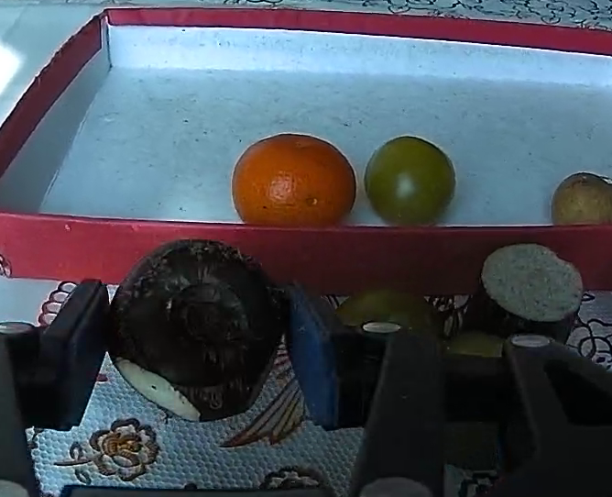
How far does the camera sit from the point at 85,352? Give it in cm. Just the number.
11.9
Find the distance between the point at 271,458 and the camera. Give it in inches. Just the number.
7.0
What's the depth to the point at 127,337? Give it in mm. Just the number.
135
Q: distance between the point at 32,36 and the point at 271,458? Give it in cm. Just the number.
33.8
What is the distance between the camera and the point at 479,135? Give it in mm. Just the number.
321
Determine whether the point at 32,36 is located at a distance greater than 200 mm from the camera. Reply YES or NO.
YES
